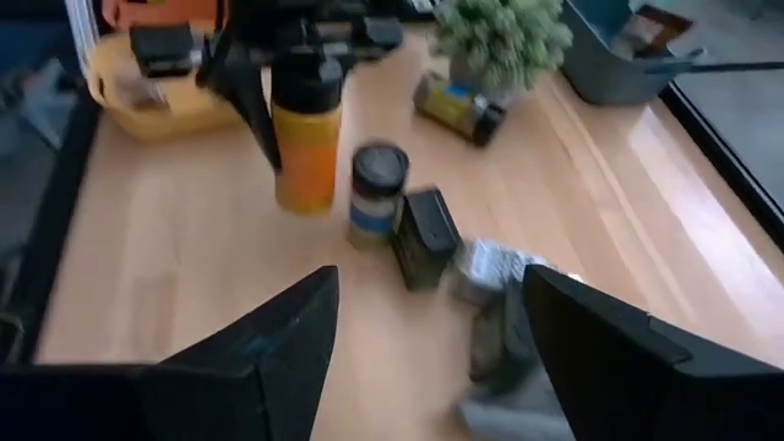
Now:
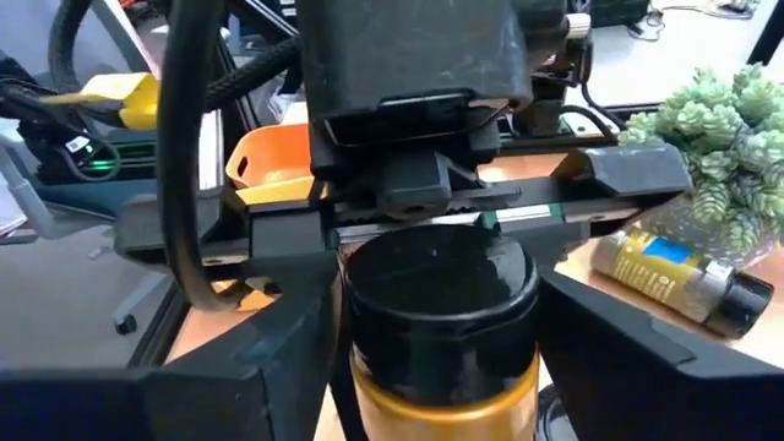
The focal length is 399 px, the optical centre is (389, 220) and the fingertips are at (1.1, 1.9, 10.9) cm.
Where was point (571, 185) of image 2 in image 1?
[356, 36]
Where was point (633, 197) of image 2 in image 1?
[383, 45]
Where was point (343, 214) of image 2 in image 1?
[253, 46]
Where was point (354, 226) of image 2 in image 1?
[260, 50]
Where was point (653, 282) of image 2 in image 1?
[447, 112]
